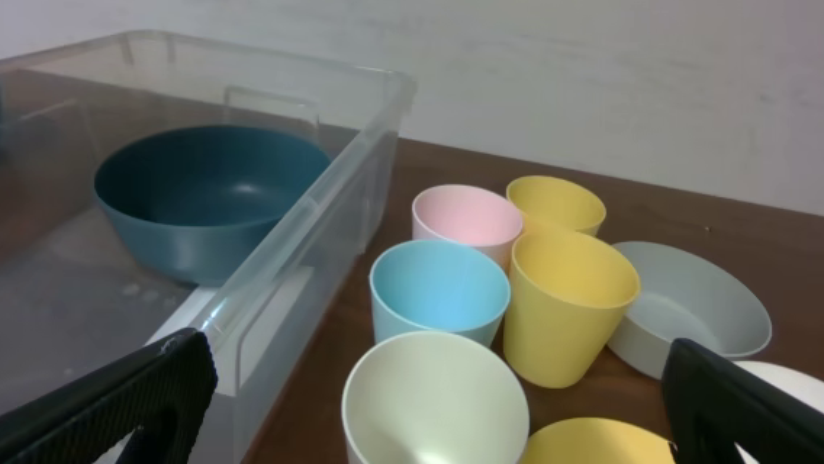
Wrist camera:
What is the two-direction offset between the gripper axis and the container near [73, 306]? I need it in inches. left: 9.4 inches; down: 4.8 inches
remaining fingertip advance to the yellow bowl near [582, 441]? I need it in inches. roughly 3.5 inches
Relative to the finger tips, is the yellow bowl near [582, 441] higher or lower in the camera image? lower
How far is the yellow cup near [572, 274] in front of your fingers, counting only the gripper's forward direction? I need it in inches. roughly 7.9 inches
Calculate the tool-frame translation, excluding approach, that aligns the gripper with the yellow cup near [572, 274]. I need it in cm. right: 9.5 centimetres; down: 10.8 centimetres
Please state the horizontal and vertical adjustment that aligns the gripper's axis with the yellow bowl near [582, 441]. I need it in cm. right: 7.4 centimetres; down: 13.2 centimetres
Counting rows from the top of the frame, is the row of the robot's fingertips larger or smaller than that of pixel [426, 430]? smaller
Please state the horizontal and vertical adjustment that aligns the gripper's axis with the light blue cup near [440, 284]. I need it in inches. right: 0.2 inches; down: 3.9 inches
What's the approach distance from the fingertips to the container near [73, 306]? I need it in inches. roughly 7.1 inches
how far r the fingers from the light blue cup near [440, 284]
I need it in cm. roughly 20.2 centimetres
